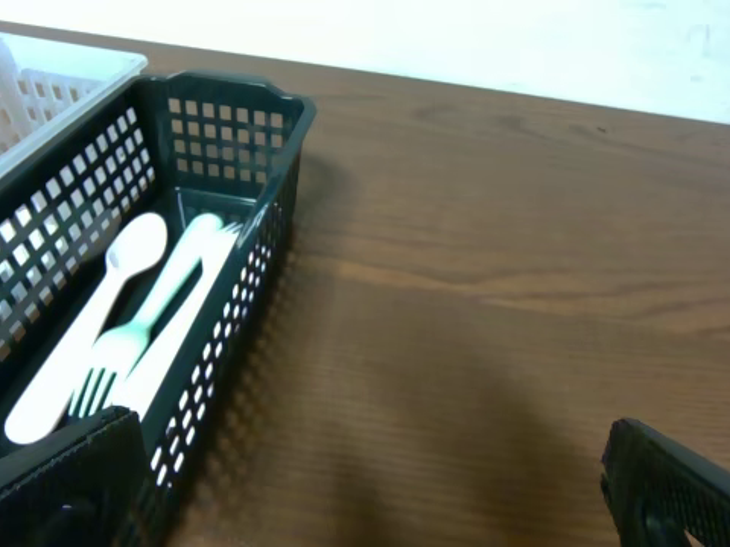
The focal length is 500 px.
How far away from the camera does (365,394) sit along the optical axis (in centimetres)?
26.8

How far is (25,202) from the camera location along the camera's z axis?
245 mm

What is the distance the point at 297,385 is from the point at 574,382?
0.159 metres

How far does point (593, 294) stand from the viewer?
33.9 centimetres

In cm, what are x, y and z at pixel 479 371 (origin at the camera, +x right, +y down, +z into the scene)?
(6.7, 5.7, 28.5)

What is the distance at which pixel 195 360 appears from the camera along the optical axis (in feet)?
0.593

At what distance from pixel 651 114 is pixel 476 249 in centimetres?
35.3

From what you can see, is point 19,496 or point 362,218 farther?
point 362,218

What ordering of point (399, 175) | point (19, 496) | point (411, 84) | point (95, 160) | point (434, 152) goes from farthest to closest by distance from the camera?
point (411, 84) > point (434, 152) > point (399, 175) > point (95, 160) > point (19, 496)

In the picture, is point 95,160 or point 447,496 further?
point 95,160

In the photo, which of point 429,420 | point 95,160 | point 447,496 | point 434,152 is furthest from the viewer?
point 434,152

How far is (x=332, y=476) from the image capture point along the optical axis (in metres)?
0.234

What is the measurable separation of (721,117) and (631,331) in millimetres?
398

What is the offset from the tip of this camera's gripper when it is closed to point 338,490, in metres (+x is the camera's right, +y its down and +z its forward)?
(-0.013, 0.067, 0.135)

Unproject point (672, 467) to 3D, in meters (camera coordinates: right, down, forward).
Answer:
(0.047, 0.030, 0.075)

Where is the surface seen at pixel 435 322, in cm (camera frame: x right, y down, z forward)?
(4.4, 3.1, 30.8)

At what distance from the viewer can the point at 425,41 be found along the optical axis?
0.544m

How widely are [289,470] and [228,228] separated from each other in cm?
17.4

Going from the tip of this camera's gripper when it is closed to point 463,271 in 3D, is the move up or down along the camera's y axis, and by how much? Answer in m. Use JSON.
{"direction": "up", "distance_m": 0.036}

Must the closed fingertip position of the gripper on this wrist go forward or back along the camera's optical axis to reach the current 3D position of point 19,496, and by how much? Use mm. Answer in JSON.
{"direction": "back", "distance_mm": 29}

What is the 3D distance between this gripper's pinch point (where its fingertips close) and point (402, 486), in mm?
155

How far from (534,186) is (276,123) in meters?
0.230

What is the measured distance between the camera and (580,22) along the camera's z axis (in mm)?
508

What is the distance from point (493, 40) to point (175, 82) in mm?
360

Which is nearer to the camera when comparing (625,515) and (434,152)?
(625,515)

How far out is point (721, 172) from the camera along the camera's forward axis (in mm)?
474

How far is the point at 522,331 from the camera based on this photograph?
30.8 centimetres
